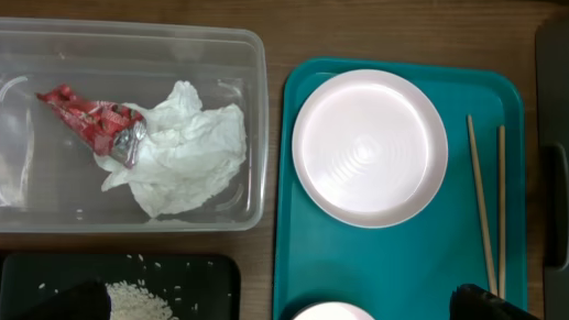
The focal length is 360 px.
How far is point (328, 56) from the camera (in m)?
0.45
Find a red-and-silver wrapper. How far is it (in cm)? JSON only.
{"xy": [106, 122], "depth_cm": 35.7}
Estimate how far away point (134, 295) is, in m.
0.39
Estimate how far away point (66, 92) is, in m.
0.40
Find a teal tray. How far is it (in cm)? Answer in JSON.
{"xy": [392, 269], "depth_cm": 42.5}
